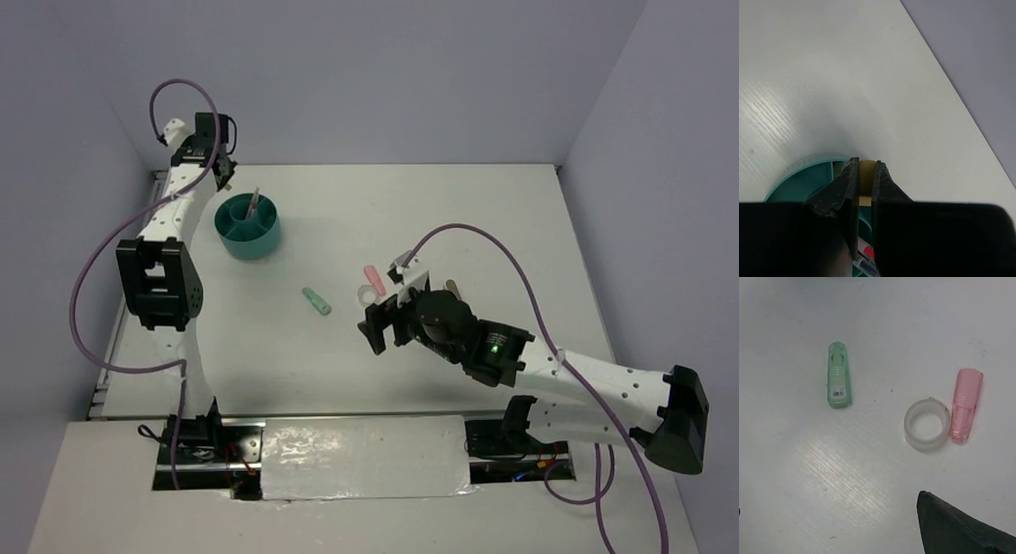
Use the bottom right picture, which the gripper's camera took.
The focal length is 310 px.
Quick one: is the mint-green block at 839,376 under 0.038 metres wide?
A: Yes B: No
A
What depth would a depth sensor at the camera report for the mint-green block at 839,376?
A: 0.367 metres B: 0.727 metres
A
